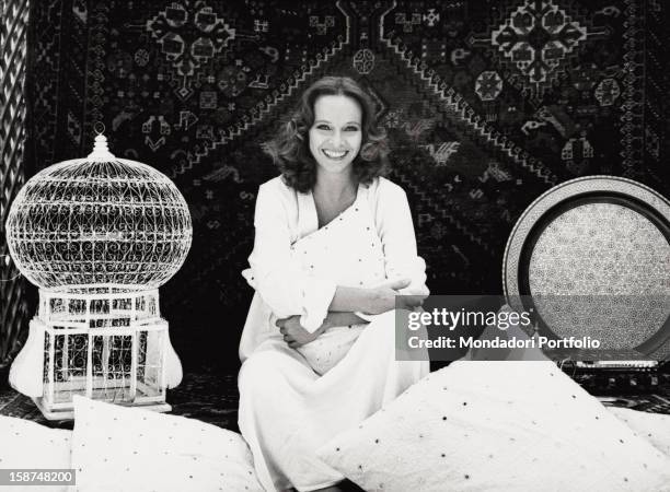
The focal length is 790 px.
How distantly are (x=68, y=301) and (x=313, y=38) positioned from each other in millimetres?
1551

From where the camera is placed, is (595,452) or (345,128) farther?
(345,128)

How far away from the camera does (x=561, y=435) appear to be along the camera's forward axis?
66.1 inches

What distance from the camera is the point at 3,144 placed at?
311 cm

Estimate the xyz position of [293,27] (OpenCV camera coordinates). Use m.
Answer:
(-0.18, -0.94, 3.40)

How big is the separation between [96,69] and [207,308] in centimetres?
112

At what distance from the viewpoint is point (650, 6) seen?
3.26 meters

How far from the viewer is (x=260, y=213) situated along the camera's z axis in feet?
8.31

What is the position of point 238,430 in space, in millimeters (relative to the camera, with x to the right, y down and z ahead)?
(-305, 581, 2480)

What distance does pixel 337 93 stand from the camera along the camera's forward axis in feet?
8.43

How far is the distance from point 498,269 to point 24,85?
2148 millimetres

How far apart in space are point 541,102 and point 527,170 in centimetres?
29

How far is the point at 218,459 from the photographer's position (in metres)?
1.95

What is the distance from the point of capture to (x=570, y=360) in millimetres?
2881

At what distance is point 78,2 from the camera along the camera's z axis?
10.8 ft

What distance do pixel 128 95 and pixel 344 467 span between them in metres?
2.17

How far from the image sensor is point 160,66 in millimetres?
3371

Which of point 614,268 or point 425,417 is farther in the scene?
point 614,268

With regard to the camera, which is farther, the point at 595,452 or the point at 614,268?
the point at 614,268

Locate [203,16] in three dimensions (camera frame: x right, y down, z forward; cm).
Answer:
(-57, -99, 339)

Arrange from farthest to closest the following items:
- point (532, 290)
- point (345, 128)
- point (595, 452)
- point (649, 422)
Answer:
1. point (532, 290)
2. point (345, 128)
3. point (649, 422)
4. point (595, 452)

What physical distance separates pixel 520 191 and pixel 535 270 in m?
0.49

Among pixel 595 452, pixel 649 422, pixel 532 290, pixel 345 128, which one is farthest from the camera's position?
pixel 532 290
